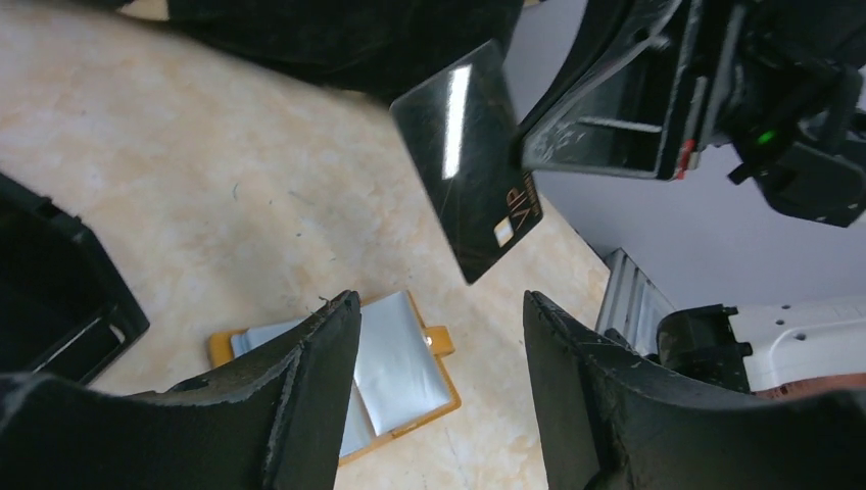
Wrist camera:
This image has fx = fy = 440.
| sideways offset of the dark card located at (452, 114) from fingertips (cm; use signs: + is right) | 0.5 |
